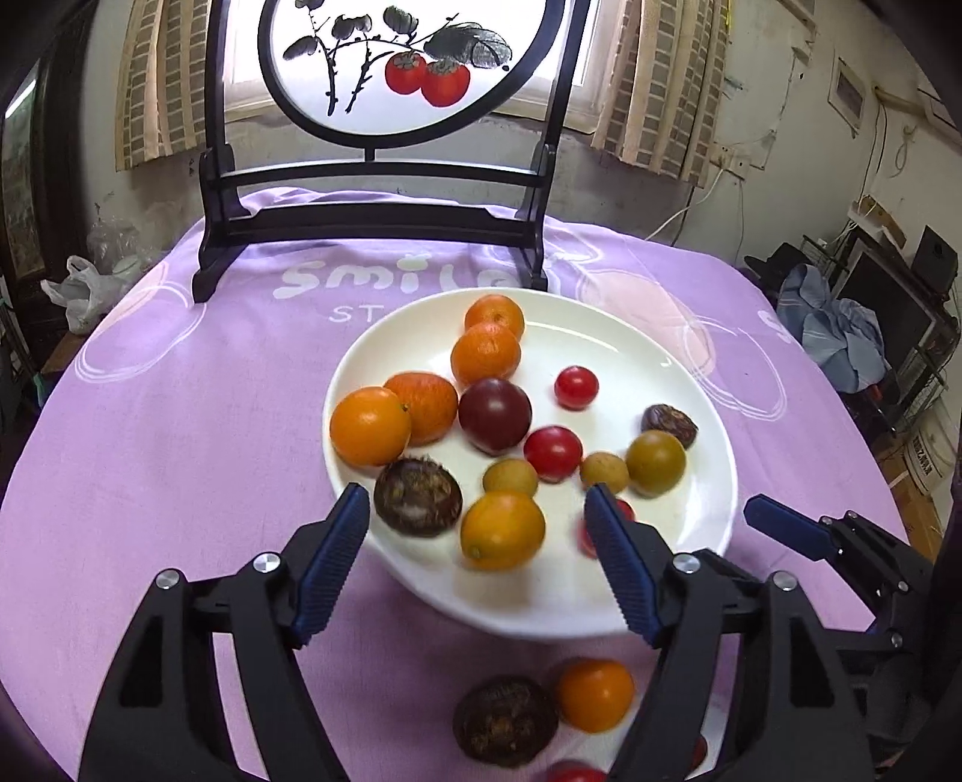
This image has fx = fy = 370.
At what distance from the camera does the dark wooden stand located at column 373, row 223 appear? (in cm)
About 34.0 cm

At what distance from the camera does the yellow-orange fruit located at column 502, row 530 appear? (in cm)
About 14.5 cm

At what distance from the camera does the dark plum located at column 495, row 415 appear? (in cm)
About 19.2 cm

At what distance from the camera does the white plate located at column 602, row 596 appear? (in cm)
About 15.7 cm

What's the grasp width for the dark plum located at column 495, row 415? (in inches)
About 1.6 in

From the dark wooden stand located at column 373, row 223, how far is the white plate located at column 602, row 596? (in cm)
About 37.1 cm

